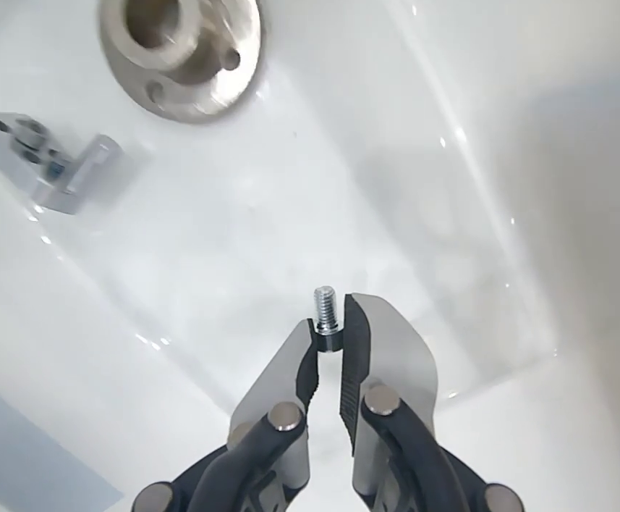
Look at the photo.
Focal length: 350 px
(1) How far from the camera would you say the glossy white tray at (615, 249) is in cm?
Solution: 14.1
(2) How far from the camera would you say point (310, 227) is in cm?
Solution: 15.9
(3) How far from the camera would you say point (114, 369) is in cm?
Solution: 20.0
